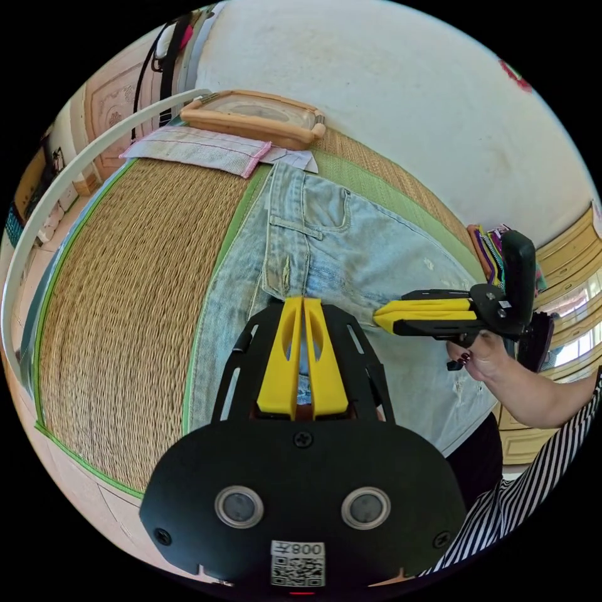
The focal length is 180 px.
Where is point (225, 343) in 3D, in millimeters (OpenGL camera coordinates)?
(-78, -36, -162)

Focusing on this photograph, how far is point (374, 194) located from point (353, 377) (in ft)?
1.574

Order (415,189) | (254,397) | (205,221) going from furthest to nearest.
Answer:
(415,189) > (205,221) > (254,397)

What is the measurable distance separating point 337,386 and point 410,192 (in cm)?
74.8

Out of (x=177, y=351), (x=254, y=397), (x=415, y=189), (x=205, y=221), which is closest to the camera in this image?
(x=254, y=397)

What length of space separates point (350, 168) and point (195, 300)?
0.496 meters

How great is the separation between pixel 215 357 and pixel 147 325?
0.090 metres

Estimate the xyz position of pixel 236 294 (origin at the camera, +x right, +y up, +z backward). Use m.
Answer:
(-0.073, 0.014, -0.181)

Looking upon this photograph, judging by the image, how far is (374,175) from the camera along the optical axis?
428 millimetres

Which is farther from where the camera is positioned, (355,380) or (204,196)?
(204,196)

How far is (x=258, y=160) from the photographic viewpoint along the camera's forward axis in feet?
0.834

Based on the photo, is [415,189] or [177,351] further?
[415,189]

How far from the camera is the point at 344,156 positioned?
406 mm

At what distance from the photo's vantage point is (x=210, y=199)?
22.0cm

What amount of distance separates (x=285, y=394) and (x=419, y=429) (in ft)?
0.975

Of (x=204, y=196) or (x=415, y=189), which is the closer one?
(x=204, y=196)

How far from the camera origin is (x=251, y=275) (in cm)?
19.3

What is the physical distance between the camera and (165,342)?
0.492ft

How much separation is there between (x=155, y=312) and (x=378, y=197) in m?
0.518

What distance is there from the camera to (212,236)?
0.205 metres

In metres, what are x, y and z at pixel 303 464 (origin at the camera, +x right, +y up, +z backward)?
(0.000, -0.047, -0.041)

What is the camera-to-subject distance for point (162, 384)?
0.135m

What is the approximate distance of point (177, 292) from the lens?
0.557 ft
